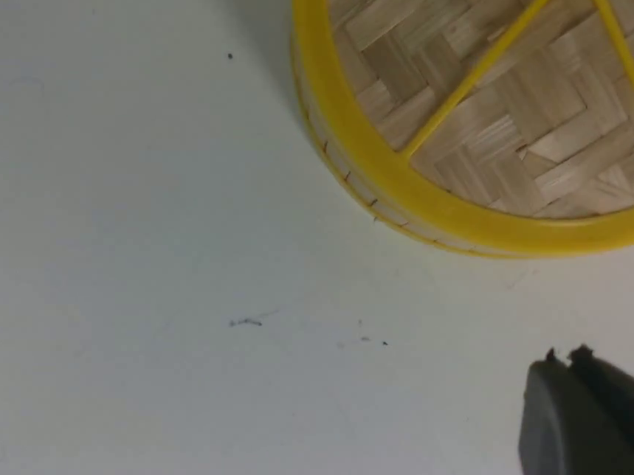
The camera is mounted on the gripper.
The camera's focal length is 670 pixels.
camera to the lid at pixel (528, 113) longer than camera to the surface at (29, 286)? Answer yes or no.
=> no
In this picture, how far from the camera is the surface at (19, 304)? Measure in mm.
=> About 346 mm from the camera.
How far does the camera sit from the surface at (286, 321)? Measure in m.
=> Looks like 0.352 m.
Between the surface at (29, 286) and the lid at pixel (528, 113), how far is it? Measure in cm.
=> Just about 25.7 cm.
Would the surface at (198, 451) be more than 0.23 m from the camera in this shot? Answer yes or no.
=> yes
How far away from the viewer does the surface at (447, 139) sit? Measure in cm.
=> The camera is 26.5 cm from the surface at (447, 139).
